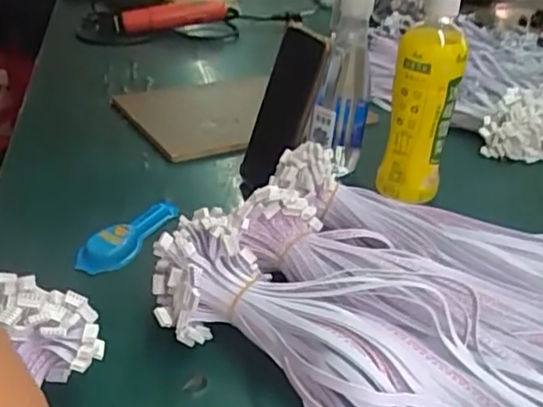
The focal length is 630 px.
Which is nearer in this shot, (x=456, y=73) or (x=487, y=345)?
(x=487, y=345)

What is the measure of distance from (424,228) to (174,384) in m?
0.260

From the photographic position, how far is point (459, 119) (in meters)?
0.842

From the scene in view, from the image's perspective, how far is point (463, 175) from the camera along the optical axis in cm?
77.7

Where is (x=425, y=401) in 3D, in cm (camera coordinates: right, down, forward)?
(9.1, 11.7, 36.6)

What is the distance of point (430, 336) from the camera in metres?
0.418

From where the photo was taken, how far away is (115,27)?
1199 millimetres

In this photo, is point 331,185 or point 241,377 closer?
point 241,377

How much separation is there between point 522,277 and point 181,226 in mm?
272

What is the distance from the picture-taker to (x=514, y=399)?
38.6cm

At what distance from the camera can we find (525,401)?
0.385 meters

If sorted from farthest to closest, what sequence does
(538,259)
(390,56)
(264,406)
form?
(390,56)
(538,259)
(264,406)

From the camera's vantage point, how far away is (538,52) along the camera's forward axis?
3.623 feet

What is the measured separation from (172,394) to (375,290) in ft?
0.505

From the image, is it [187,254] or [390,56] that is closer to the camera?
[187,254]

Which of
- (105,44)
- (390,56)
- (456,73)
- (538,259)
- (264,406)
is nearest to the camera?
(264,406)

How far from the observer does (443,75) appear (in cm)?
58.3

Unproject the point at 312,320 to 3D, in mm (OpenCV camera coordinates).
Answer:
(27, 77, 408)

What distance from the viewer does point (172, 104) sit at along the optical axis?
0.877m

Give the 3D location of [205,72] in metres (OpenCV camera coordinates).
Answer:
(-0.124, -0.246, 1.184)

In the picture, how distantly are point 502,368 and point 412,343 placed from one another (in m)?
0.060

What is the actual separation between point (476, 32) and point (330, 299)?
41.54 inches

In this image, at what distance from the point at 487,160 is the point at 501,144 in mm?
26
